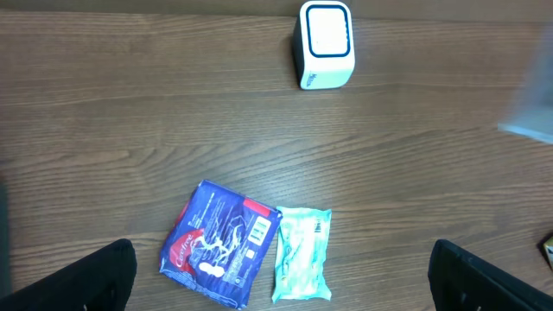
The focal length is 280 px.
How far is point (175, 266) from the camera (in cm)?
33.0
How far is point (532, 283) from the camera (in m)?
0.468
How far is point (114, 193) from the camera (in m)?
0.394
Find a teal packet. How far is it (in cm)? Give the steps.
Pixel: (304, 229)
Edge pixels: (277, 254), (325, 255)
Size in pixels = √((325 - 277)² + (255 - 254)²) = 48 px
Actual size ≈ 6.8 cm
Distance from the camera = focal length · actual size / size in pixels = 280 · 6.8 / 48 = 39.7 cm
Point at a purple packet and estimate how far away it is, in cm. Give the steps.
Pixel: (219, 238)
Edge pixels: (198, 291), (238, 195)
Size in pixels = √((238 - 198)² + (291 - 195)²) = 104 px
Actual size ≈ 12.3 cm
Distance from the camera = focal length · actual size / size in pixels = 280 · 12.3 / 104 = 33.1 cm
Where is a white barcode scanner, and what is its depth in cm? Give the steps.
Pixel: (323, 33)
Edge pixels: (293, 47), (353, 42)
Size in pixels = √((353 - 293)² + (47 - 42)²) = 60 px
Actual size ≈ 10.2 cm
Distance from the camera = focal length · actual size / size in pixels = 280 · 10.2 / 60 = 47.6 cm
